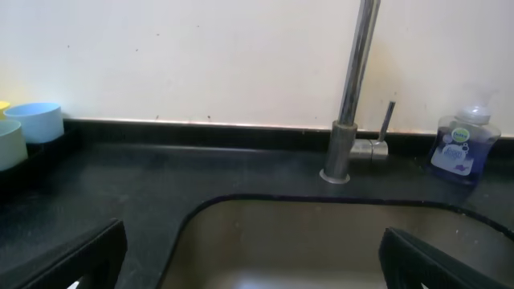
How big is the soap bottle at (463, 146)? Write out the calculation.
Real span ≈ 13.1 cm
Endpoints: (453, 181), (476, 105)
Span in the image = √((476 − 453)² + (181 − 105)²) = 79 px
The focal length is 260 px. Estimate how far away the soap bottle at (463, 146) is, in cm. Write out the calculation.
Depth = focal length × real span ÷ span in the image = 260 × 13.1 ÷ 79 = 43.1 cm
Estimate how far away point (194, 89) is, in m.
0.47
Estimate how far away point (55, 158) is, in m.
0.44
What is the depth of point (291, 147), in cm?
50.3
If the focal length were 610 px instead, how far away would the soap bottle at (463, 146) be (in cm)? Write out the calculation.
Depth = focal length × real span ÷ span in the image = 610 × 13.1 ÷ 79 = 101.2 cm
